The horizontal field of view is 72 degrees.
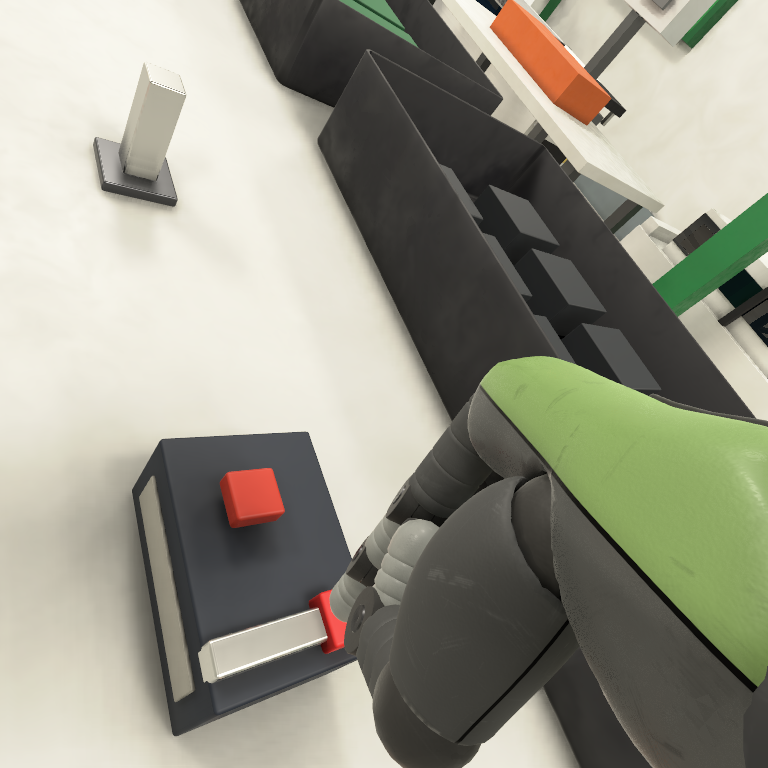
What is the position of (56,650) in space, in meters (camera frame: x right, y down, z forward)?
(-0.153, 0.124, 0.247)

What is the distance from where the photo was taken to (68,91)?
48.4 centimetres

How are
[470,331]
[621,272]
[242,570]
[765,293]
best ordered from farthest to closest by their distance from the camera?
[765,293]
[621,272]
[470,331]
[242,570]

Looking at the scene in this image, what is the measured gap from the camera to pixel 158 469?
0.894ft

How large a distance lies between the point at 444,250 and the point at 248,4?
0.598 m

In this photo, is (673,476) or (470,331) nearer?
(673,476)

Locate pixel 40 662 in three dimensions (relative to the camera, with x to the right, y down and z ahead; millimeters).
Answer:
(-156, 127, 242)

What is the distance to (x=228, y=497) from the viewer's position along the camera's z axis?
260mm

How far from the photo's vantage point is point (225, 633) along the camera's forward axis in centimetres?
23.5

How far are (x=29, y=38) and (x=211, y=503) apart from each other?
0.509 meters

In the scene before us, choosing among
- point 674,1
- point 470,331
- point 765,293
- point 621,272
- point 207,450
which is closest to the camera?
point 207,450

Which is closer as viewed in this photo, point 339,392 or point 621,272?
point 339,392

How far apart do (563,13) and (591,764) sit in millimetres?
6979

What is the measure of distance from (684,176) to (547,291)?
501.6cm

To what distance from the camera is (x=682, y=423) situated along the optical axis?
74mm

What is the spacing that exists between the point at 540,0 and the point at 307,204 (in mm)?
6564

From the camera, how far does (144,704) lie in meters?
0.254

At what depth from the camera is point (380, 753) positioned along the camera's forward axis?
0.990 feet

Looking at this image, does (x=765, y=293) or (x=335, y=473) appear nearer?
(x=335, y=473)

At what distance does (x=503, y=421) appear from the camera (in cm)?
11.2

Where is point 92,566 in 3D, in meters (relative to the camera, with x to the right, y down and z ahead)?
(-0.151, 0.095, 0.275)

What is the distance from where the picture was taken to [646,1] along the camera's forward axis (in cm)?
265.1

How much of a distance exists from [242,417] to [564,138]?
2169 millimetres
